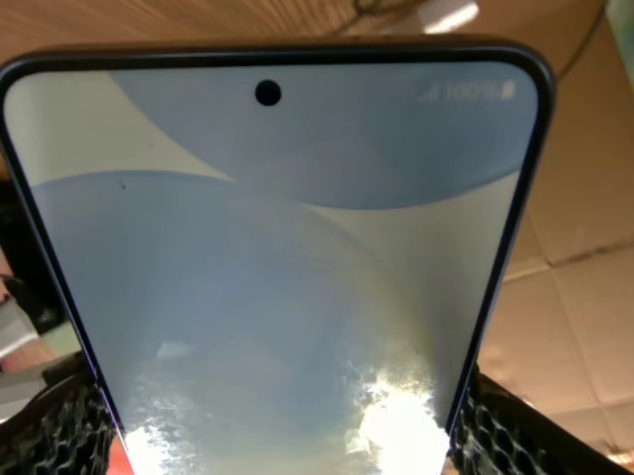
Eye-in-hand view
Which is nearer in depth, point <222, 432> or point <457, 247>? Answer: point <457, 247>
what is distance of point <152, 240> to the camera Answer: 6.9 cm
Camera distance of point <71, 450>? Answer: 7.2 cm
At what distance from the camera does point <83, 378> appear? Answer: 8.0 cm
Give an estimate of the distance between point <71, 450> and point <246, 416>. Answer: 3.3 cm
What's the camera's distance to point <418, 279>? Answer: 7.5 cm
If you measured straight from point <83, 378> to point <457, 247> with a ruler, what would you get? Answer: 7.4 cm
